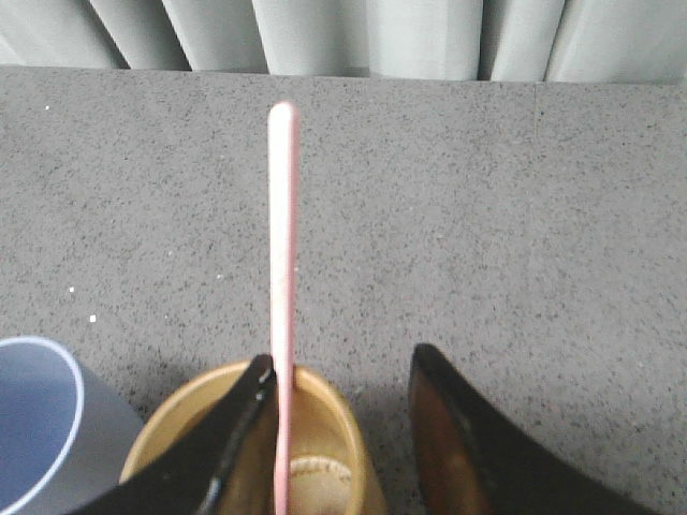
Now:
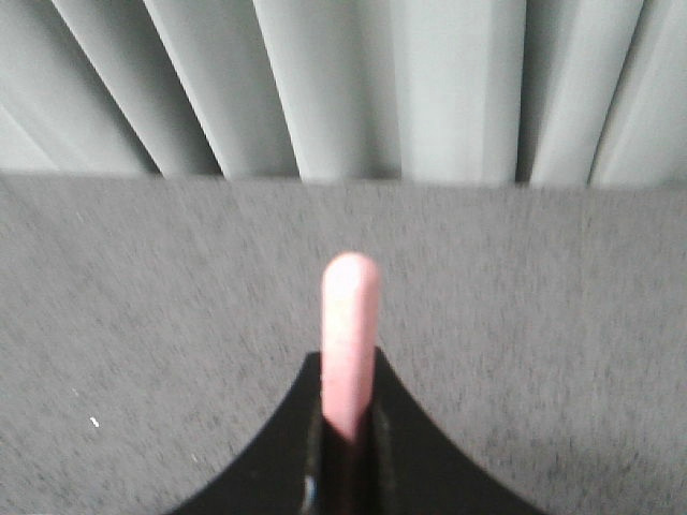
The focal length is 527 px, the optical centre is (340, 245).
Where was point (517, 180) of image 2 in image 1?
[479, 80]
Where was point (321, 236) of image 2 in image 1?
hidden
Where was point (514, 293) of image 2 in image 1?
[468, 175]
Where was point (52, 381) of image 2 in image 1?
[25, 253]
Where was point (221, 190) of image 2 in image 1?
[190, 83]
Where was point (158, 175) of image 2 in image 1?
[127, 70]
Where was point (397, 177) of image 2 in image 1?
[364, 75]
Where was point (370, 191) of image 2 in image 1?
[338, 86]
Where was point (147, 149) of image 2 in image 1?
[115, 41]
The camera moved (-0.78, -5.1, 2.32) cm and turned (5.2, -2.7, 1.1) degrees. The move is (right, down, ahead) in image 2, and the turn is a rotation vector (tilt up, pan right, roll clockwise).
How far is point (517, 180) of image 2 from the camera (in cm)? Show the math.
Same point in image 1: (479, 80)
Lens distortion: small
Corrected for the turn = (479, 80) rotated by (-5.2, 2.7, -1.1) degrees = (499, 127)
Disparity in y = 127 - 180 = -53 px
Pixels from centre = 127 - 245 = -118 px
Depth = (focal length · move down - pixels from centre · move ahead) / disparity = (527 · (-5.1) - (-118) · 2.32) / (-53) = (-2687.7 - (-273.76)) / (-53) = -2413.94 / (-53) = 45.5 cm
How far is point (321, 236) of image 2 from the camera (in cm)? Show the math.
Same point in image 1: hidden, so can't triangulate
Estimated depth ≈ 43.1 cm
